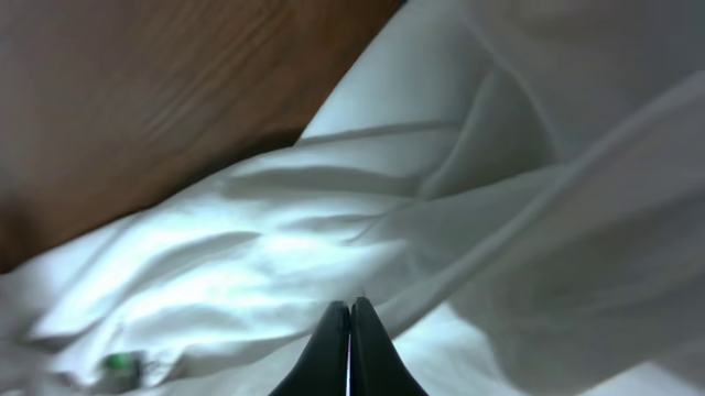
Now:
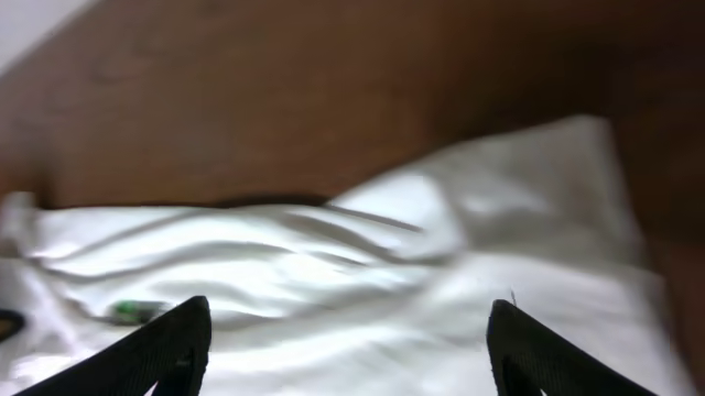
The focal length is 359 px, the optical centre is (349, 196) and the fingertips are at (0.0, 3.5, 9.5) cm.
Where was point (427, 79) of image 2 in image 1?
out of view
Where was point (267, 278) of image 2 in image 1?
[242, 282]
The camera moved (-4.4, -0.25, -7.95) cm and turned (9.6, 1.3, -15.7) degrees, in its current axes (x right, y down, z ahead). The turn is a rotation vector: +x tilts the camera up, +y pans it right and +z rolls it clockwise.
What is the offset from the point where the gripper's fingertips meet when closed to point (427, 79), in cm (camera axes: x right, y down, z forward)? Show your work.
In image 1: out of view, so can't triangulate
Depth by eye ≈ 22.0 cm
Right of the camera = (x - centre x) × depth / focal length = (427 - 349) × 22.0 / 359 = 4.8 cm
Down from the camera = (y - centre y) × depth / focal length = (79 - 196) × 22.0 / 359 = -7.2 cm
From the fingertips = (right, down, depth) - fingertips = (4.8, -7.2, 22.0) - (0.0, 3.5, 9.5) = (4.8, -10.7, 12.5) cm
Between the fingers? no
